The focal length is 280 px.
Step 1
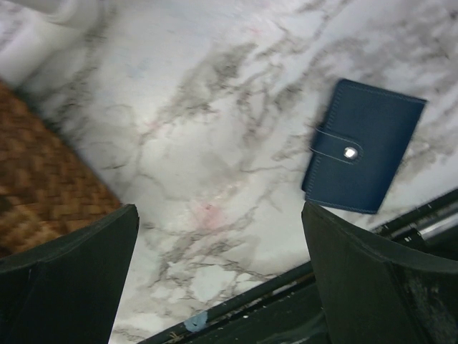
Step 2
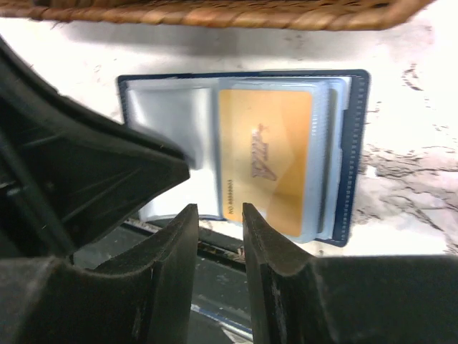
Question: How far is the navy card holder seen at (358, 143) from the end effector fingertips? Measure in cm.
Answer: 8.3

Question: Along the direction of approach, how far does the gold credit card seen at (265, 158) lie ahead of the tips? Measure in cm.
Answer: 3.1

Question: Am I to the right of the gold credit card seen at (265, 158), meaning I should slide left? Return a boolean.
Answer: false

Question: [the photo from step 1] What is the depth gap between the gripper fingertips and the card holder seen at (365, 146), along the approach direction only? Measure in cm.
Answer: 8.3

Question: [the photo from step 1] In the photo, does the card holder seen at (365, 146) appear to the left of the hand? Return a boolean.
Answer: false

